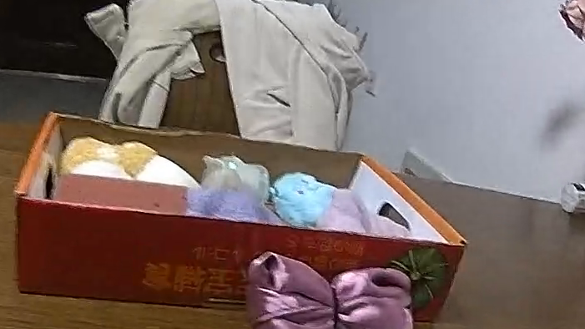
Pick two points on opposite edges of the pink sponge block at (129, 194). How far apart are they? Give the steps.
Real span ≈ 9.9 cm
Endpoints: (55, 187), (186, 200)
Apparent span = √((186 - 55)² + (200 - 187)²) = 132 px
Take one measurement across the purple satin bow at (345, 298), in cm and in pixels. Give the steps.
Real span ≈ 11.4 cm
Endpoints: (247, 305), (411, 295)
Apparent span = √((411 - 247)² + (305 - 295)²) = 164 px
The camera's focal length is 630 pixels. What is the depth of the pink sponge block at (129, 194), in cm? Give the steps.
Depth = focal length · real span / apparent span = 630 · 9.9 / 132 = 47.2 cm
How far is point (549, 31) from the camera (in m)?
1.16
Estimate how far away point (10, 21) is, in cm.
438.1
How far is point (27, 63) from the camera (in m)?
4.54
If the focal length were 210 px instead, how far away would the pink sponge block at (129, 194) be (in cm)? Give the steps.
Depth = focal length · real span / apparent span = 210 · 9.9 / 132 = 15.8 cm
